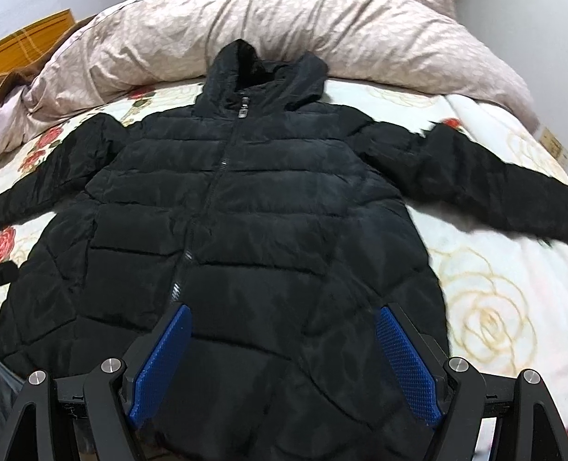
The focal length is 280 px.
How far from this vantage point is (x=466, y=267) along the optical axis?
0.934ft

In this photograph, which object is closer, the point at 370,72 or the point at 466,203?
the point at 466,203

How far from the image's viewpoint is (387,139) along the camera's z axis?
38.8 cm

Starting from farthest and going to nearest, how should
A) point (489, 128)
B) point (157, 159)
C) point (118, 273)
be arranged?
point (489, 128), point (157, 159), point (118, 273)

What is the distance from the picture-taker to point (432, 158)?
1.079 ft

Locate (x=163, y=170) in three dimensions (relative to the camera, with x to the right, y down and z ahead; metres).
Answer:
(-0.174, -0.087, 0.381)

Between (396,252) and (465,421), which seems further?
(396,252)

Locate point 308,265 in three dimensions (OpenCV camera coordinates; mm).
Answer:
(23, 33, 266)

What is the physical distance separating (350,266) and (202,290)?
0.140 m

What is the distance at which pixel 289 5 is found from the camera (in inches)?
23.00

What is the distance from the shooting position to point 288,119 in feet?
1.445

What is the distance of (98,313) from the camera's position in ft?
0.782

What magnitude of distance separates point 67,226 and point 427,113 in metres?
0.694

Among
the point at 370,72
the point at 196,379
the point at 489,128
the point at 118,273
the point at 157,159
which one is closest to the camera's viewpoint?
the point at 196,379

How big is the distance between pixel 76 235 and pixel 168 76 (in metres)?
0.618

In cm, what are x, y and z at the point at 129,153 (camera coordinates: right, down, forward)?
(-25.1, -12.6, 40.3)

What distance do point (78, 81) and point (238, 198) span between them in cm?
75.8

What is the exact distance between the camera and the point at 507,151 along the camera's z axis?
1.290 feet

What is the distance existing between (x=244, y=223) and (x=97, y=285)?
0.181m

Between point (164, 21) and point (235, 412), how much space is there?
0.872m

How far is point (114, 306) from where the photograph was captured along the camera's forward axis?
0.244 metres

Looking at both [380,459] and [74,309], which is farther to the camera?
[74,309]

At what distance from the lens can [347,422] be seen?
174mm
